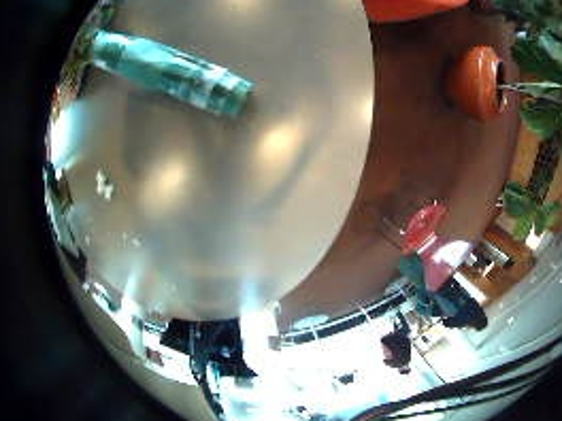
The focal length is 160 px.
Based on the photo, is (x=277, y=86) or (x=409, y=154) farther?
(x=409, y=154)

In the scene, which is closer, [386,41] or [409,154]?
[386,41]

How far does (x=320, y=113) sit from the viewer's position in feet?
0.451

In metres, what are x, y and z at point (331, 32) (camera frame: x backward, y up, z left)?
(-0.087, 0.168, -0.034)

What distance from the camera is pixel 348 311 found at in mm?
2582

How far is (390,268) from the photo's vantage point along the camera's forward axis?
1.951 meters

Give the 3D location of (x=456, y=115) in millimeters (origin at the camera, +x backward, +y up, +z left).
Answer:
(-693, 804, -1603)

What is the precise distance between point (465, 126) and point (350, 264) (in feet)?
6.630

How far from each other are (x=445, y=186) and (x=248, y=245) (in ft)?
7.009

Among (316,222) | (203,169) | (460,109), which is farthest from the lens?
(460,109)

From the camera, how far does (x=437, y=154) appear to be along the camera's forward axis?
935mm

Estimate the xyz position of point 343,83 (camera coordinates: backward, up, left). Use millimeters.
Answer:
(-119, 127, -57)

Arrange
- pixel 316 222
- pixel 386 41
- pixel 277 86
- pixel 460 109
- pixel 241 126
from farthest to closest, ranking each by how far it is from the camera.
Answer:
pixel 460 109 → pixel 386 41 → pixel 316 222 → pixel 241 126 → pixel 277 86

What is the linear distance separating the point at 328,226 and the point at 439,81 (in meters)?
1.526

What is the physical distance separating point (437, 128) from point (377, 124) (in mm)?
701

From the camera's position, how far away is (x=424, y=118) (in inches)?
29.23

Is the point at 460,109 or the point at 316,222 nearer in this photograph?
the point at 316,222

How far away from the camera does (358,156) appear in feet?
0.551

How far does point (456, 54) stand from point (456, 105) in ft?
1.882

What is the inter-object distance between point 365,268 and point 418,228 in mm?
1058

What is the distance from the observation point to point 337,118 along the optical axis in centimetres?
14.0

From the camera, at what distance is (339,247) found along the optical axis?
1.441m

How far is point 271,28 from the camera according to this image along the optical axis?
8.8 cm
